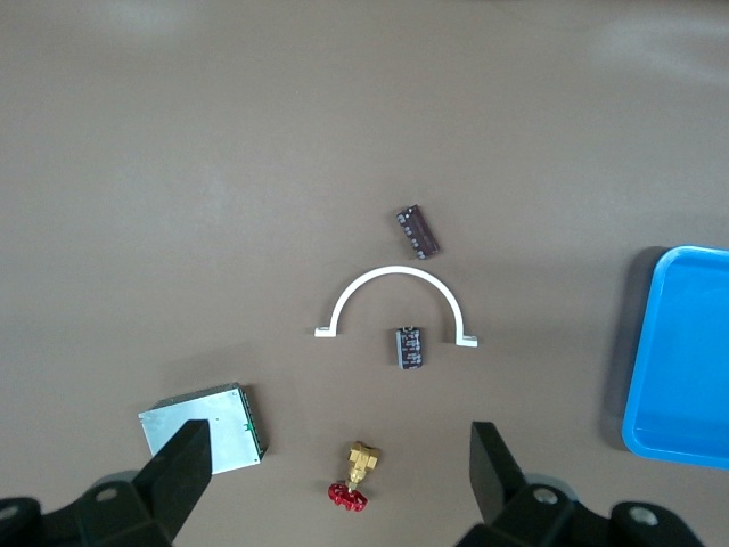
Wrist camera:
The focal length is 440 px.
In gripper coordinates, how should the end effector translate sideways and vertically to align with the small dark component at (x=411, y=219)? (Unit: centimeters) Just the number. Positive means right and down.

+6.1, -10.0

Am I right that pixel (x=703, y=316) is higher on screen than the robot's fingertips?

yes

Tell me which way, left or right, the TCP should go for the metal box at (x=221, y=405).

left

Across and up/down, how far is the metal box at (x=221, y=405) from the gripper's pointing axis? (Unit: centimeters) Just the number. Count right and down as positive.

-16.8, +12.4

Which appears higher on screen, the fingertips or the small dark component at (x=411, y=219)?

the small dark component at (x=411, y=219)

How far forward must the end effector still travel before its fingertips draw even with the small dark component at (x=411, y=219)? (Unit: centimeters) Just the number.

36.6

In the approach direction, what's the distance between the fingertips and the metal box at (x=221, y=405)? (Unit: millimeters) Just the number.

360

